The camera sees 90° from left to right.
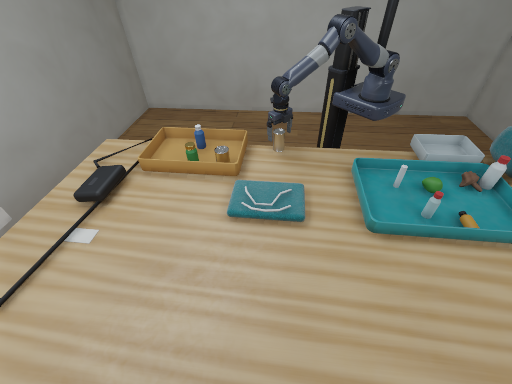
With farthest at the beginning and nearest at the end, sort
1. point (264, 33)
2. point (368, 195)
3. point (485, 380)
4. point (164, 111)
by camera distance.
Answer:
point (164, 111) > point (264, 33) > point (368, 195) > point (485, 380)

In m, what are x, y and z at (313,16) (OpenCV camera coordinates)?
(0.580, -1.772, 2.561)

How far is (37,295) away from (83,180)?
0.548 metres

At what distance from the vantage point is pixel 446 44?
2585mm

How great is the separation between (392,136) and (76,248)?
2.910m

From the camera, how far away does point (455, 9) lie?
239.5cm

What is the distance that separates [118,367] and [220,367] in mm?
242

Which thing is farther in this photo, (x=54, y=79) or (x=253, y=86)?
(x=253, y=86)

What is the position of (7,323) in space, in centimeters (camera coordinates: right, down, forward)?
(-66.8, 35.4, 68.2)

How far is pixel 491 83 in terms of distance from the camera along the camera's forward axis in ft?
8.809

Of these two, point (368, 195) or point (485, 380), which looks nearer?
point (485, 380)

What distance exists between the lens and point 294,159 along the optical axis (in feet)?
3.989

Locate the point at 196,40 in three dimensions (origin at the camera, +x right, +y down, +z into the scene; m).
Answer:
(-0.665, -1.692, 2.834)

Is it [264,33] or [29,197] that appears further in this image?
[264,33]

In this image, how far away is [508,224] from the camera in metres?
0.883

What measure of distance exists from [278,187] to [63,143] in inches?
83.11

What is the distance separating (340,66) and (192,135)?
891 millimetres

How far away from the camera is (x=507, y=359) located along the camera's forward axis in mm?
593

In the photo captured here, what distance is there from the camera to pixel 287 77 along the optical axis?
104.2 centimetres

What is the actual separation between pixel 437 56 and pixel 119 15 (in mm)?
3425

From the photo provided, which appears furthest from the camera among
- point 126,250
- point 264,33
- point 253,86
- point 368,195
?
point 253,86

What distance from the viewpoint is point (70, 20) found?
215.4cm

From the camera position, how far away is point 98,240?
88.3cm
